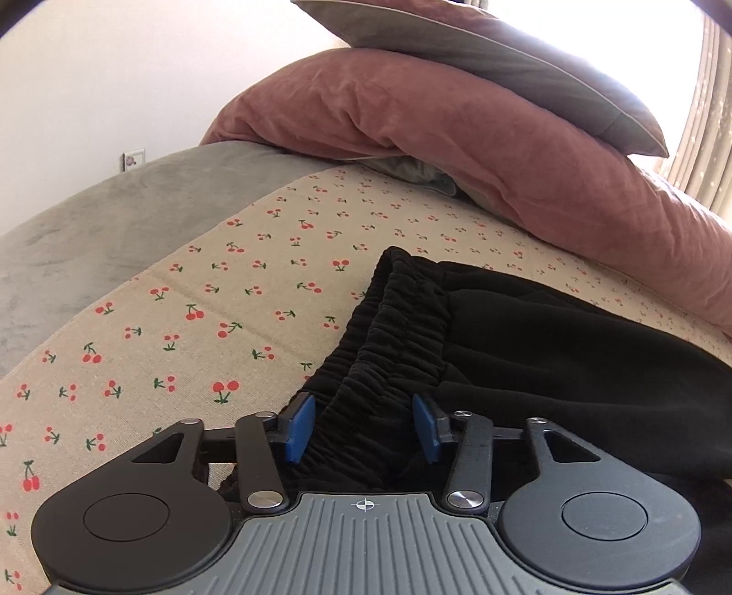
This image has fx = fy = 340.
Depth estimate for the pink duvet seen at (457, 151), please. A rough figure will do.
0.40m
Depth estimate for the cherry-print cloth seen at (192, 320), please. A rough figure will do.
0.20m
Depth estimate for the spot at (333, 435), please. A rough figure will do.
0.14m
Depth estimate for the grey pillow seen at (481, 60), please. A rough figure will do.
0.41m
Depth estimate for the spot at (185, 202), please. A rough figure will do.
0.31m
